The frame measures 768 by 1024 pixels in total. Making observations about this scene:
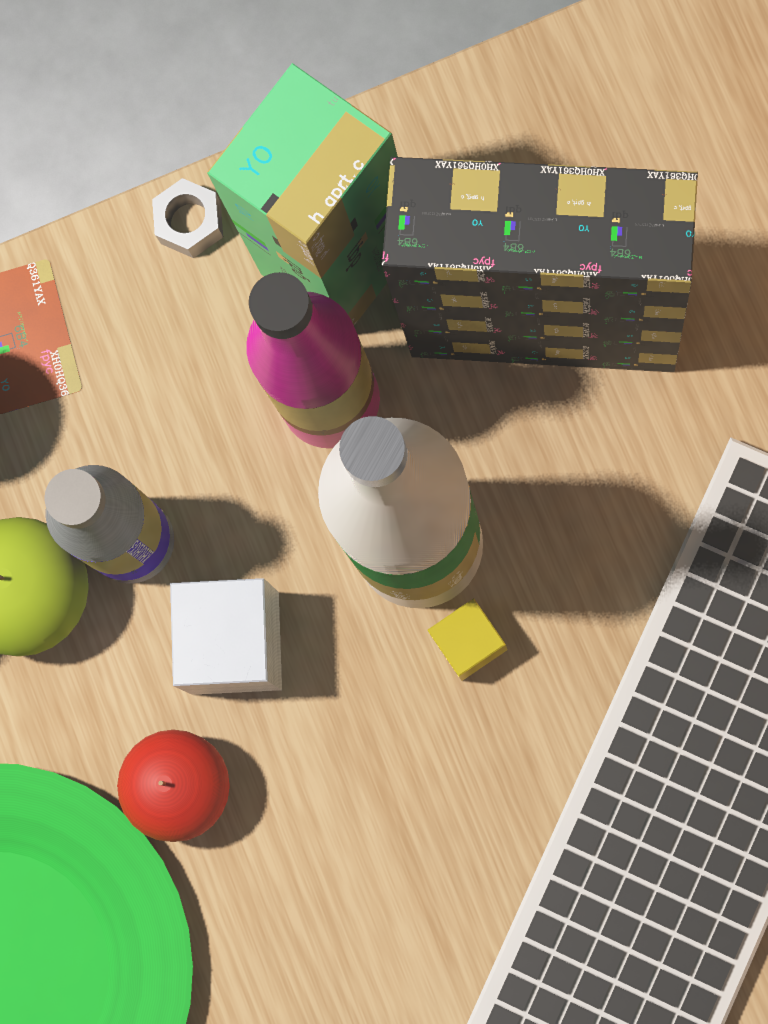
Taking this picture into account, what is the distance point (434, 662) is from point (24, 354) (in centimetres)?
31.3

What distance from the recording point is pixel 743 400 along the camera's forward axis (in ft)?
4.281

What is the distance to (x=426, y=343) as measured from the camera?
128.7 centimetres

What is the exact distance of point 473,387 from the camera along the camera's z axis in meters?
1.320

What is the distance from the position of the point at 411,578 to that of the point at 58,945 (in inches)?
12.48

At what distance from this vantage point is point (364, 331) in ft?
4.368

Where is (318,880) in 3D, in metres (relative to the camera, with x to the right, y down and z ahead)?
(-0.038, 0.213, 1.282)

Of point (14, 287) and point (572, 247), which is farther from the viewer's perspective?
point (14, 287)

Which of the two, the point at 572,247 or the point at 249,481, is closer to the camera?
the point at 572,247

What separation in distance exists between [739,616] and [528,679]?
127 mm

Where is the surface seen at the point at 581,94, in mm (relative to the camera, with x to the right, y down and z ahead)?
(120, -253, 1343)

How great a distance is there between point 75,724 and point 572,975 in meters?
0.324

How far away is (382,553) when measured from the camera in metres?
1.110

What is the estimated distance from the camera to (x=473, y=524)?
119.3cm

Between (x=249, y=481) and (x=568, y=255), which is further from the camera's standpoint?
(x=249, y=481)

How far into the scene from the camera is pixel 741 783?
49.44 inches

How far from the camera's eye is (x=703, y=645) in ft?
4.157
